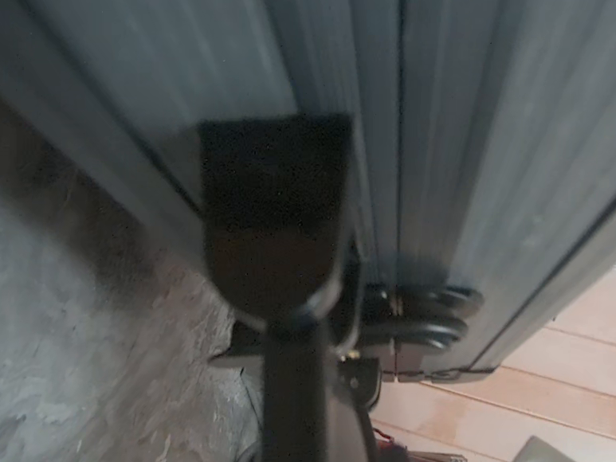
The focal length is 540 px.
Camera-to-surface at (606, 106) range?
The image puts the surface at (606, 106) at a depth of 6.1 cm.
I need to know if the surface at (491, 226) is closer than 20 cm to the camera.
Yes.
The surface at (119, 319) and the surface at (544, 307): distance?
The 3D distance between the surface at (119, 319) and the surface at (544, 307) comes to 14.4 cm.
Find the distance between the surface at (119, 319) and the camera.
Measured from the camera, the surface at (119, 319) is 20.1 cm away.
